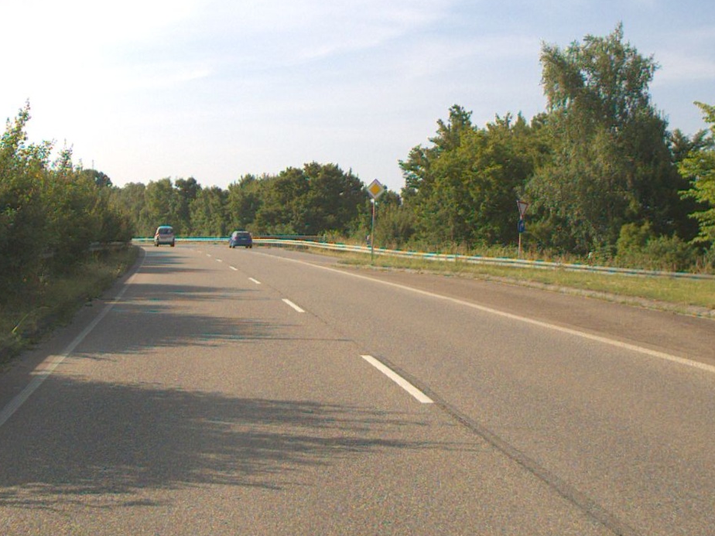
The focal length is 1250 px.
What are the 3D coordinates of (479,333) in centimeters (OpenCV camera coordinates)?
(171, 88, 1799)

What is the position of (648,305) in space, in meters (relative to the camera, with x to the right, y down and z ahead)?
(5.63, 0.69, 25.07)

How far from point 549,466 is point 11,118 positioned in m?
13.5

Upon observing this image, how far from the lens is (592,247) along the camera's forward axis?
186 ft

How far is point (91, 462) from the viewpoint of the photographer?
314 inches

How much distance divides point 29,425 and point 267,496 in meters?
2.97

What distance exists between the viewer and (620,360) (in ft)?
48.7

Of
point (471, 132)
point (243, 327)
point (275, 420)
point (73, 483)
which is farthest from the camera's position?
point (471, 132)

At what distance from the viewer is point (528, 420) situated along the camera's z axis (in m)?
10.1

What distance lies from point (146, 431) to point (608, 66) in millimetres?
52101

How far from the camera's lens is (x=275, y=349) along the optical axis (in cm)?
1554

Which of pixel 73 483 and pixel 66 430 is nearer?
pixel 73 483

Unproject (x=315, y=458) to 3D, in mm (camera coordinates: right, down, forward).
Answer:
(-286, 1202, 8347)

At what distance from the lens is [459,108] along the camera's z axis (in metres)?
78.6

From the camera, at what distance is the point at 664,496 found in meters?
7.46

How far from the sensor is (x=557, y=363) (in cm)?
1434

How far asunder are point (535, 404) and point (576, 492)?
142 inches

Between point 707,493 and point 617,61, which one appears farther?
point 617,61

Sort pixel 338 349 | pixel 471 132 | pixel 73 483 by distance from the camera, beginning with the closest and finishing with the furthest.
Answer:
pixel 73 483 → pixel 338 349 → pixel 471 132

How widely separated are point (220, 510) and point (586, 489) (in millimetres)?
2232

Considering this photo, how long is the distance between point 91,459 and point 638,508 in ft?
11.2

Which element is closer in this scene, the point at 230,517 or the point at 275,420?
the point at 230,517

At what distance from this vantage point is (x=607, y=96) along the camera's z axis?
59470mm
